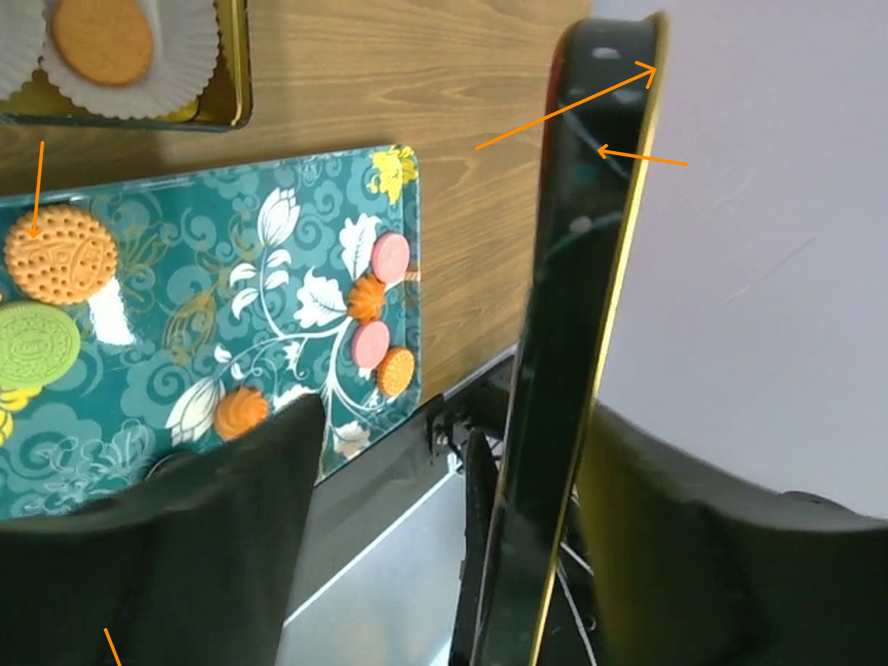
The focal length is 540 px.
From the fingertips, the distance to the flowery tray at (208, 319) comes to 0.254 m.
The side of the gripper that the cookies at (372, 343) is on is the left.
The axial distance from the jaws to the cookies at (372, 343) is 0.223 m.
